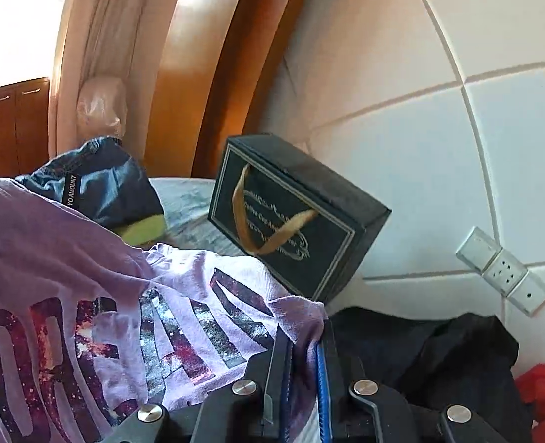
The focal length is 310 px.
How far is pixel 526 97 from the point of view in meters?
0.423

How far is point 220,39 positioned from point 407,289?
803 mm

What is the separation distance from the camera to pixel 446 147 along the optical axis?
1.867 ft

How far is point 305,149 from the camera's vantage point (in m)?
0.797

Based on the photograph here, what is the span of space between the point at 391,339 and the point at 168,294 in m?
0.366

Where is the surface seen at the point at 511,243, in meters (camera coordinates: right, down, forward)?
(0.515, 0.037, 0.517)

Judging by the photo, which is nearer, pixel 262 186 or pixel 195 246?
pixel 262 186

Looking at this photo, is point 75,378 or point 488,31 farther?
point 488,31

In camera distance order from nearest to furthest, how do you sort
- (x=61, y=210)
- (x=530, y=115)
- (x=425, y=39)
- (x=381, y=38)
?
(x=61, y=210) → (x=530, y=115) → (x=425, y=39) → (x=381, y=38)

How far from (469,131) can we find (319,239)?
0.418 metres

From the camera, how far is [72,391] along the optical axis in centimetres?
10.0

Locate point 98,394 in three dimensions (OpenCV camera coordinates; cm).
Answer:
(-7.7, 7.1, 10.1)

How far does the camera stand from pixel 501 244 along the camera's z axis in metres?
0.532

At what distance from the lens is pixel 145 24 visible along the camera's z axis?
111.3 centimetres

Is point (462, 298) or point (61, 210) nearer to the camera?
point (61, 210)

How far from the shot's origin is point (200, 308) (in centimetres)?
12.7

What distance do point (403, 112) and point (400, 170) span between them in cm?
13.5

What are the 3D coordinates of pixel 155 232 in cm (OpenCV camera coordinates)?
(-18.5, 1.5, 46.1)

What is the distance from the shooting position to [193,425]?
62 millimetres

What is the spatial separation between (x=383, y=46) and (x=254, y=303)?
0.689 m

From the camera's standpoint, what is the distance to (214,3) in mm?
663

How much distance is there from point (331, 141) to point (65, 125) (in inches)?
41.96

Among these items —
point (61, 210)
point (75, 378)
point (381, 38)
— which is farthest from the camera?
point (381, 38)
